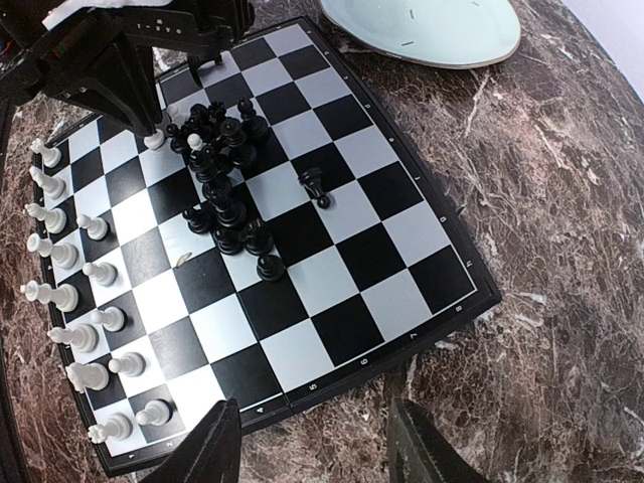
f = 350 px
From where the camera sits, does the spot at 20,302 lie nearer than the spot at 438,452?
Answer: No
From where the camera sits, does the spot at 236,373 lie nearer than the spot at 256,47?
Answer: Yes
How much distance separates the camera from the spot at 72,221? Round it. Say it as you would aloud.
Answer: Twenty-one centimetres
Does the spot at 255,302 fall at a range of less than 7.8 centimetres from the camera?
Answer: No
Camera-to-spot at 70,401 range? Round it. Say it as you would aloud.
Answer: Nineteen centimetres
